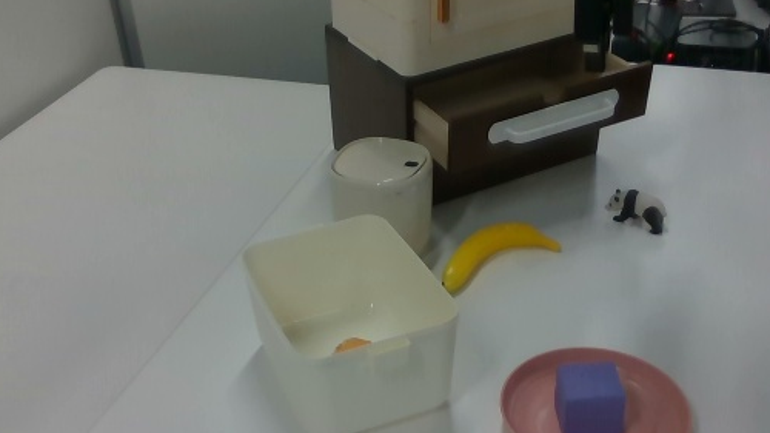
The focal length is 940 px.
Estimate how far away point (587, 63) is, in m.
1.02
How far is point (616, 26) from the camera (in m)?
1.08
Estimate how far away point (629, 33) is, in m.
1.08
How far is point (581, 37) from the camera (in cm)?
98.4
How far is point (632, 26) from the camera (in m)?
1.07
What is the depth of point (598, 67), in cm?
101.4
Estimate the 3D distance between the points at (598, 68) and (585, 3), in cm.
8.0
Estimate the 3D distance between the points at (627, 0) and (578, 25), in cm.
12.0
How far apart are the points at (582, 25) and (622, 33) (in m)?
0.12
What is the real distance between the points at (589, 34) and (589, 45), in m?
0.03
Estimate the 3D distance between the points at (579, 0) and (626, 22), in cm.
13.5
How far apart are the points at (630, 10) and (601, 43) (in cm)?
9.3
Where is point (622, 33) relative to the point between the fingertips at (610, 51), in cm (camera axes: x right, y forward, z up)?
2.1, 2.5, 2.8
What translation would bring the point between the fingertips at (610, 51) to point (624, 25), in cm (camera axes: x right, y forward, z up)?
2.1, 1.9, 3.5
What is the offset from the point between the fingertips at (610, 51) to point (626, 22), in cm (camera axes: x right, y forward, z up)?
2.2, 1.5, 3.8
